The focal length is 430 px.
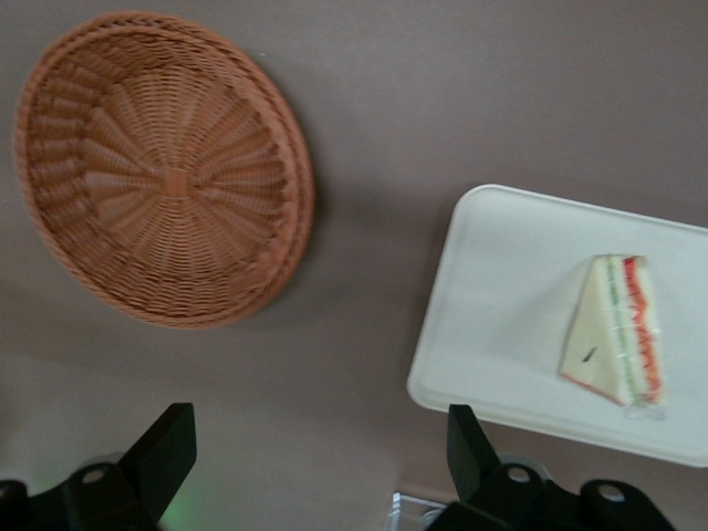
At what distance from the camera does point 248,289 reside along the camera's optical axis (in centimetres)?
44.0

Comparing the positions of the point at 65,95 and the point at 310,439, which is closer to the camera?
the point at 65,95

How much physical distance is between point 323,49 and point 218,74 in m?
0.100

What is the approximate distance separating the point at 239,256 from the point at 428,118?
238 millimetres

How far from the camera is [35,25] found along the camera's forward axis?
417 millimetres

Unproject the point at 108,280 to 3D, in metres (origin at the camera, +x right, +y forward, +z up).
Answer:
(-0.265, 0.456, -0.010)

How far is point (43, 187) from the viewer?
0.426 meters

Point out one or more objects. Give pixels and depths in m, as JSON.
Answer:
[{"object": "bare desk", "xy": [365, 133], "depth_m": 0.417}]

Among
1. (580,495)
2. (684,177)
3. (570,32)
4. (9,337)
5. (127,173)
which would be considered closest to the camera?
(580,495)

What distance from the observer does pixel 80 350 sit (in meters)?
0.542

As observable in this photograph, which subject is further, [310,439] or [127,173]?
[310,439]

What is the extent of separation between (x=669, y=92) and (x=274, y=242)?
0.389 metres

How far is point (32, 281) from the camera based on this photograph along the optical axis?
1.690 feet

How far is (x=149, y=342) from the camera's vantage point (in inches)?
20.71

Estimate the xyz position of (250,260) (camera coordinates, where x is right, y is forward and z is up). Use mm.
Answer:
(-113, 458, 11)

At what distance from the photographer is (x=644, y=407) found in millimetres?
368

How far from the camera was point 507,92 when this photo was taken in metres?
0.393

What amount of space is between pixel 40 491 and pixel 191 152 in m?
0.578
